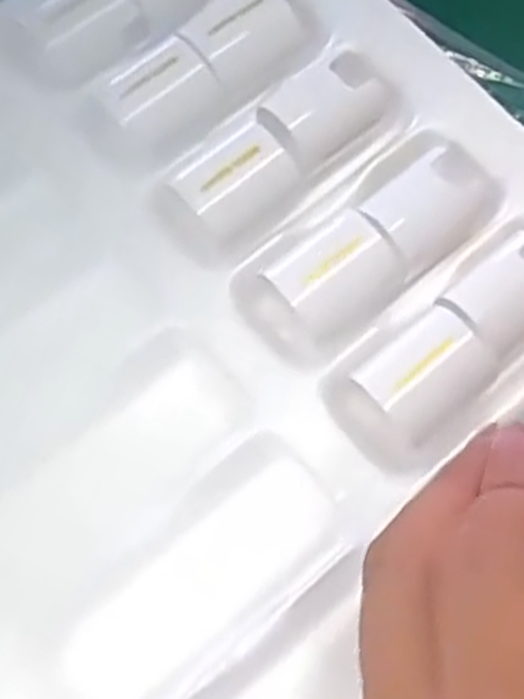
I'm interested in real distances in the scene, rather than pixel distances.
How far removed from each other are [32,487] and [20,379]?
33mm

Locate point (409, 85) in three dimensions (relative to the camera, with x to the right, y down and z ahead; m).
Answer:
(0.051, -0.091, 0.311)

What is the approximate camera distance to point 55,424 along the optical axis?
29.4cm

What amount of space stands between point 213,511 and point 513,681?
14.0cm

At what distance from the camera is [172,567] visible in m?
0.278

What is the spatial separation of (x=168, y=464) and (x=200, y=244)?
0.069 m

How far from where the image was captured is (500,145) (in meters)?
0.303

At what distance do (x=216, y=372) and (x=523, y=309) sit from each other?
9.5cm

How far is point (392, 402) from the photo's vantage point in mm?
279

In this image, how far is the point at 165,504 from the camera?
283 millimetres

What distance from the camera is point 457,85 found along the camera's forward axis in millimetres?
306

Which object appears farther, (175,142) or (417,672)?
(175,142)

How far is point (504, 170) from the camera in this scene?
0.987 ft

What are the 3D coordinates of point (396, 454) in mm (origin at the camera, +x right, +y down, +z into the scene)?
(40, 31, 273)

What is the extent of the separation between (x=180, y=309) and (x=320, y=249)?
4.8 centimetres

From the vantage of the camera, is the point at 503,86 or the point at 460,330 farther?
the point at 503,86

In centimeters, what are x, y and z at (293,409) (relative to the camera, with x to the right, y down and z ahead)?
(1.0, 1.8, 28.0)

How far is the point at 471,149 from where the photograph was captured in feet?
1.001

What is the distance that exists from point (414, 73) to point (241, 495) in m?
0.153

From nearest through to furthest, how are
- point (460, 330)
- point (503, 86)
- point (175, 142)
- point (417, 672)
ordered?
1. point (417, 672)
2. point (460, 330)
3. point (175, 142)
4. point (503, 86)

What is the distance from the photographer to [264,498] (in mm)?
278

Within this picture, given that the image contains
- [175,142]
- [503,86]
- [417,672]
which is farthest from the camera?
[503,86]
